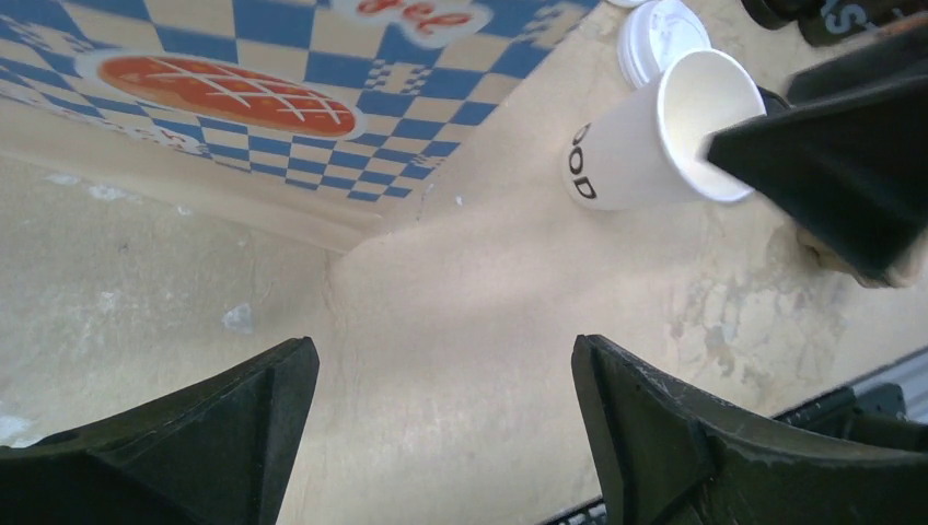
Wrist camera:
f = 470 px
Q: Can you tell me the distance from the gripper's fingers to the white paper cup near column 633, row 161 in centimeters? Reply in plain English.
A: Distance is 18.5 cm.
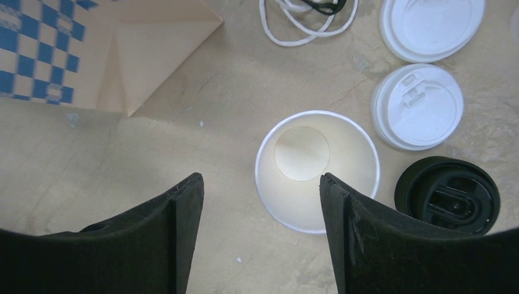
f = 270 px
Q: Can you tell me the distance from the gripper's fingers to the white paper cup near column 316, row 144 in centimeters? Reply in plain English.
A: Distance is 15.8 cm.
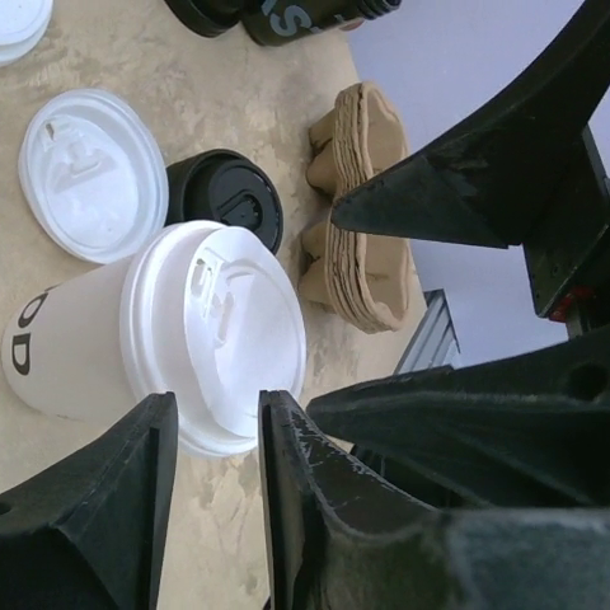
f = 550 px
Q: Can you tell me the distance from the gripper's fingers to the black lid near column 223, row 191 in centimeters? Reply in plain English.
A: Distance is 20.8 cm.
